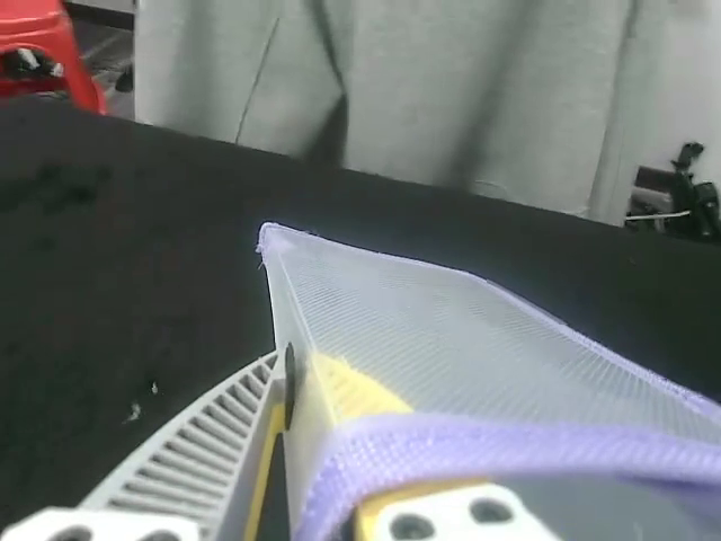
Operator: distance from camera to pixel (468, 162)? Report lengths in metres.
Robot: 0.556 m
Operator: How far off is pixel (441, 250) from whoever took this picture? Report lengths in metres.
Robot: 0.393 m
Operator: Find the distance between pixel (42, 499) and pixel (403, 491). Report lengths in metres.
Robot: 0.250 m
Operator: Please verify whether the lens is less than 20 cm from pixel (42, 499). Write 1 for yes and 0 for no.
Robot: 0
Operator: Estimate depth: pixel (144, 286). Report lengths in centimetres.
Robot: 34.9 cm
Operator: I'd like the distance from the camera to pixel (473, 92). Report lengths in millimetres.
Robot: 494 mm
